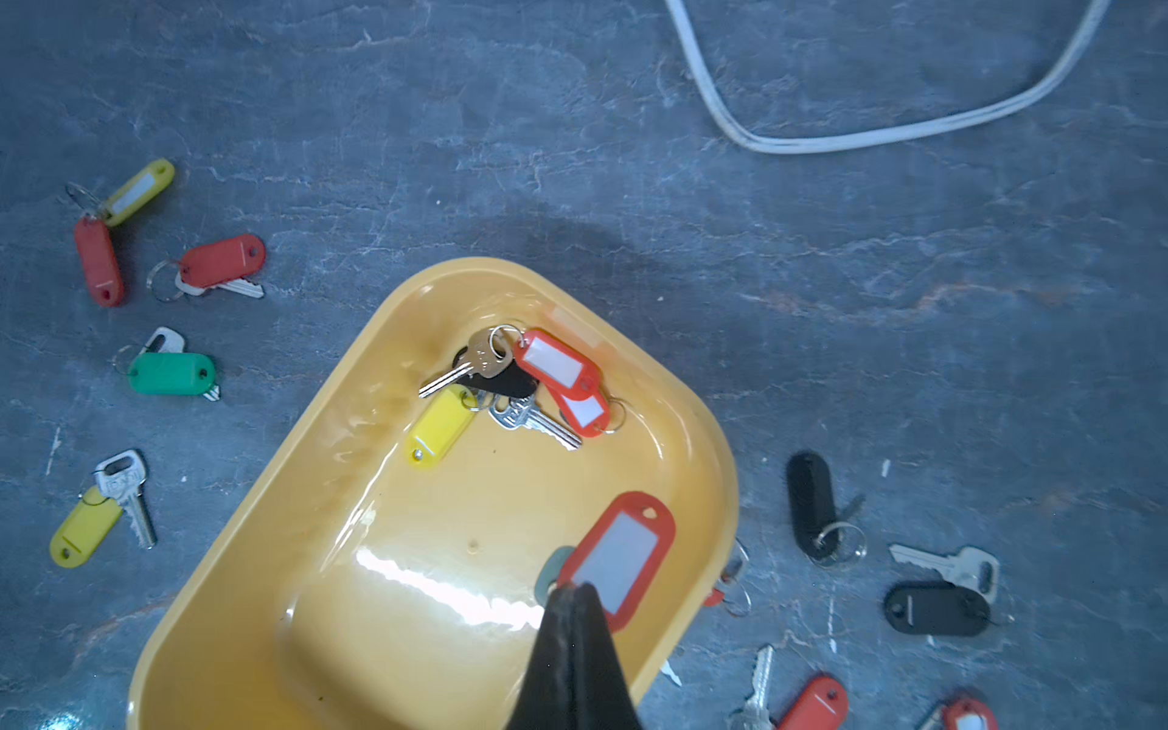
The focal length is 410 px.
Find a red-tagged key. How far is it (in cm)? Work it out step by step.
Position in the image: (221, 262)
Edges: (180, 273), (265, 250)
Apparent span = sqrt((265 - 180)^2 + (273 - 250)^2) = 88 px
Physical span: about 5.0 cm
Distance = focal length * physical span / apparent span = 410 * 5.0 / 88 = 23.3 cm
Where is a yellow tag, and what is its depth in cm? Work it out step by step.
Position in the image: (148, 184)
Edges: (104, 218), (171, 164)
Apparent span = sqrt((171 - 104)^2 + (218 - 164)^2) = 86 px
Physical span: about 4.8 cm
Distance = focal length * physical span / apparent span = 410 * 4.8 / 86 = 22.9 cm
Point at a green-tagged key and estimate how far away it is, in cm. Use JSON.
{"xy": [164, 373], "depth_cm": 23.1}
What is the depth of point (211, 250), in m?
0.237
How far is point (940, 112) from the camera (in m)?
0.228
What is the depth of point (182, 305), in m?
0.240
